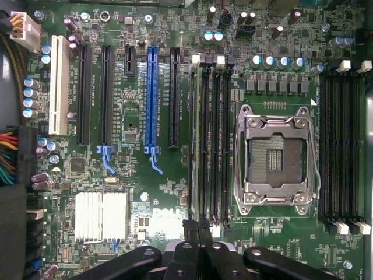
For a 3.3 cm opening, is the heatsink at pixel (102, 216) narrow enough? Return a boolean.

False

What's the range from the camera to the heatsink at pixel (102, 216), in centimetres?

20.3

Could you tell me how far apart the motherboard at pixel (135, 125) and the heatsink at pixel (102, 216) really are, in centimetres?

8.7

